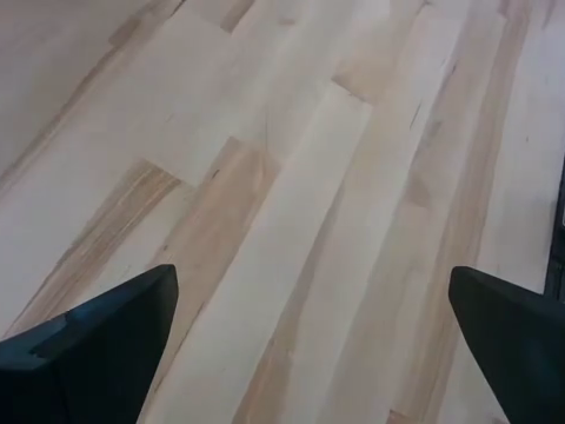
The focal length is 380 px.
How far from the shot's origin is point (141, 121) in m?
0.26

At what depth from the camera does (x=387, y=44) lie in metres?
0.35

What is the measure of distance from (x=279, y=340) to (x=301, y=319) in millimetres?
20

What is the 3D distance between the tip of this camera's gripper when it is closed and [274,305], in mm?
141

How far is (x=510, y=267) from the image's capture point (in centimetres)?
30.4

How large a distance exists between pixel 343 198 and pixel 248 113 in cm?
9.4

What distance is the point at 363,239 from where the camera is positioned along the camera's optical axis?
27.6cm

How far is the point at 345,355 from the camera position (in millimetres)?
246

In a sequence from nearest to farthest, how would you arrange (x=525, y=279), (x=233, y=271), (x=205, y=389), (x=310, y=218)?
1. (x=205, y=389)
2. (x=233, y=271)
3. (x=310, y=218)
4. (x=525, y=279)

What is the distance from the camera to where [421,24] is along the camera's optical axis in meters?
0.37

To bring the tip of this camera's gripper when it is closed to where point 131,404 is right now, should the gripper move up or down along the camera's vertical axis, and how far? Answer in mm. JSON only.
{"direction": "down", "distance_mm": 21}

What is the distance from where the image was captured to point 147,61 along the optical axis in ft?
0.90

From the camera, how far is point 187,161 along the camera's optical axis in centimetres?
25.9

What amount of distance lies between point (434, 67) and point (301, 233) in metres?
0.22

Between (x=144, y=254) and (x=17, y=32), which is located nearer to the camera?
(x=144, y=254)

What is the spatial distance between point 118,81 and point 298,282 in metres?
0.18

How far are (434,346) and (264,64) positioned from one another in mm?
246

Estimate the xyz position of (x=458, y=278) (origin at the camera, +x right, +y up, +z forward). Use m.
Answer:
(0.048, -0.018, 0.104)

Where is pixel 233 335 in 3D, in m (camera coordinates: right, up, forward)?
(-0.030, -0.075, 0.231)

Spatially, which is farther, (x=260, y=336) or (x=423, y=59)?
(x=423, y=59)

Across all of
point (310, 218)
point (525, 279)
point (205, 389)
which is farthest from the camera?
point (525, 279)

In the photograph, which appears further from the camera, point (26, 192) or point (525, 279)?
point (525, 279)

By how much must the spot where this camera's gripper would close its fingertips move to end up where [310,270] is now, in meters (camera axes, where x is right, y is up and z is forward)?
(0.009, -0.019, 0.149)

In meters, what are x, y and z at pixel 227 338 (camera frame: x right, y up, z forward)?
(-0.033, -0.077, 0.230)

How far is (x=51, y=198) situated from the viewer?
22.7 cm

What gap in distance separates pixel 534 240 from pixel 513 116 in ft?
0.41

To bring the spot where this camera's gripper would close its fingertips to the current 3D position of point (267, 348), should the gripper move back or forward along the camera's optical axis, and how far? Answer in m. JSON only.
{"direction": "forward", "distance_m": 0.125}
